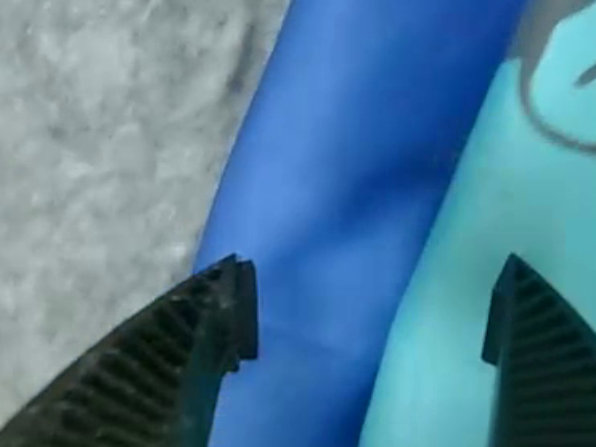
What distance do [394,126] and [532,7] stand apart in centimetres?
3.3

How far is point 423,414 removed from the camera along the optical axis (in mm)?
153

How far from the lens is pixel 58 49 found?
0.150m

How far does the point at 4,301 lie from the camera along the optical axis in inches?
7.11

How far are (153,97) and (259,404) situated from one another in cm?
7.0

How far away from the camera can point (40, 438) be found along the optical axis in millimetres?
92

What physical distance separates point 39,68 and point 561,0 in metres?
0.104

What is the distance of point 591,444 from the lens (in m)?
0.090

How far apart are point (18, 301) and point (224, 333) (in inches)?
3.17

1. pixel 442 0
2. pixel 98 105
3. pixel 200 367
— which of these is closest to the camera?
pixel 200 367

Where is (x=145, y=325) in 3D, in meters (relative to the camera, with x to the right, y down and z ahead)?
(-0.023, 0.016, 0.113)

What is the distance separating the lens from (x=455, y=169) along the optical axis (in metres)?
0.143

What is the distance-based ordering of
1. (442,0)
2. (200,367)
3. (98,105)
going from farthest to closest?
(98,105) > (442,0) > (200,367)

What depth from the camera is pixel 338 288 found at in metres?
0.153

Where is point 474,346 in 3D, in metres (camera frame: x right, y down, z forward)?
(0.035, 0.024, 0.147)

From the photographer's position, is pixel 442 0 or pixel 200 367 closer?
pixel 200 367

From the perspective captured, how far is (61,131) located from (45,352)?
61mm

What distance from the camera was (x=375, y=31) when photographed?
13.4cm

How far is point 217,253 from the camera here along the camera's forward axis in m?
0.155

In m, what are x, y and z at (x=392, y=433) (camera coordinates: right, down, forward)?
(0.020, 0.044, 0.155)

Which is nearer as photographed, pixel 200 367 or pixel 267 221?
pixel 200 367

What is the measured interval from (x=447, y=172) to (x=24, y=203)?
0.095m
